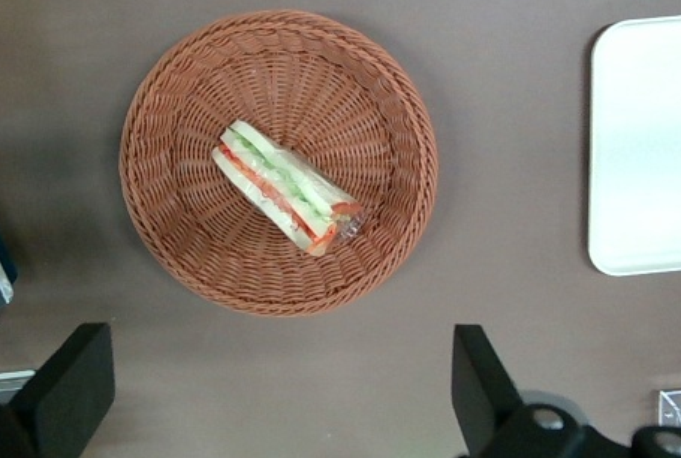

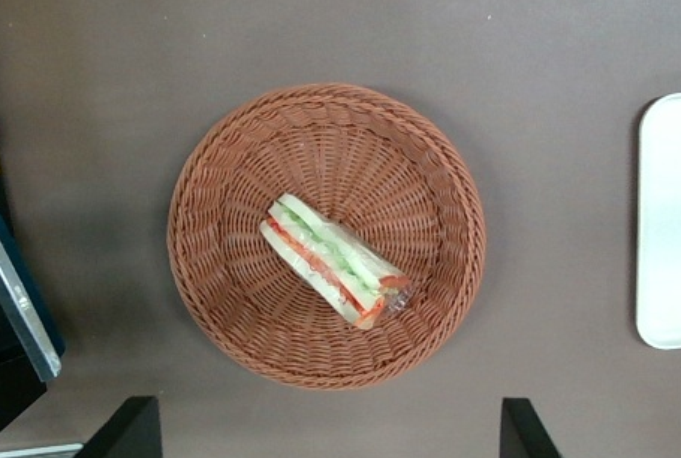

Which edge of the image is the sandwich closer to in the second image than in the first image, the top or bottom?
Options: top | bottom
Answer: bottom
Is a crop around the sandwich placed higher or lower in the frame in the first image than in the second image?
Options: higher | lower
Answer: higher
